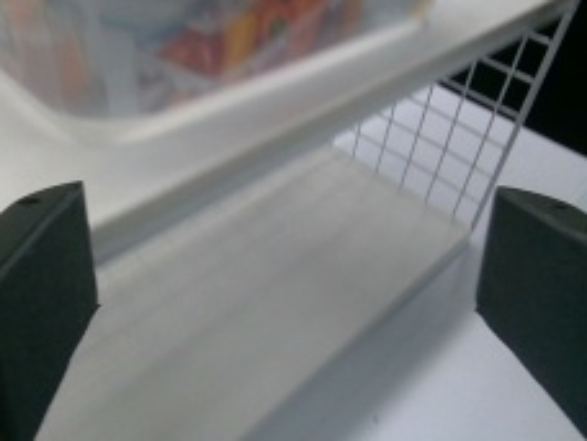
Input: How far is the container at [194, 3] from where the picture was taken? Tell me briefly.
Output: That's 154 millimeters.
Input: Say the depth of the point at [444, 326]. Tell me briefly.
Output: Approximately 392 millimeters.
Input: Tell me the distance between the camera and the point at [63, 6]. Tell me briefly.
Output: The camera is 139 millimeters from the point at [63, 6].
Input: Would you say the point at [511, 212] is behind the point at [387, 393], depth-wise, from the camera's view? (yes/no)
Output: No.
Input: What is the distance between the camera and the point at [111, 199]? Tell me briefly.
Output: It's about 147 millimeters away.
